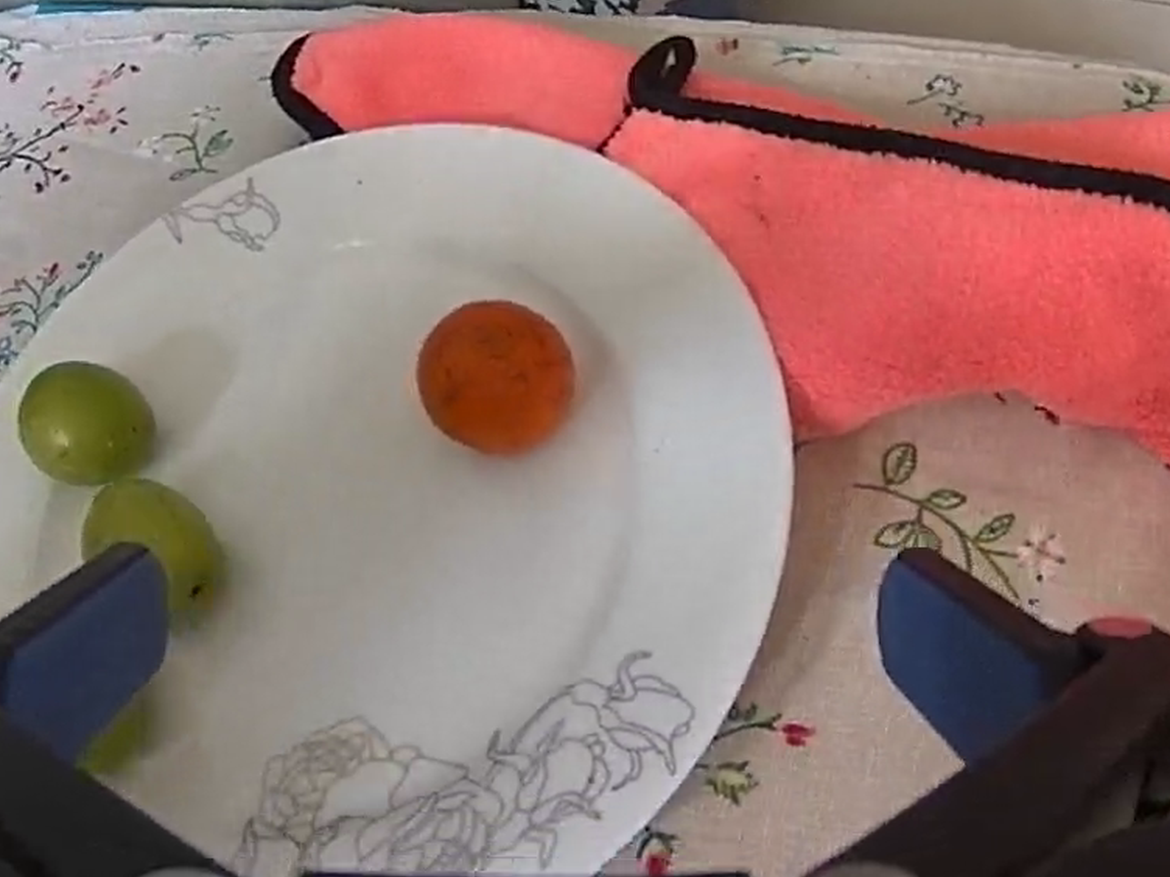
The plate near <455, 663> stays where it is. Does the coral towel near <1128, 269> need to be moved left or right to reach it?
Left
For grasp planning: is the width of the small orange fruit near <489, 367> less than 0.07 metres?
Yes
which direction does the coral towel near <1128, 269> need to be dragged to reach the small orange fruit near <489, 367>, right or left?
Left
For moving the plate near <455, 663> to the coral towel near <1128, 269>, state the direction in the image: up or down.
Up
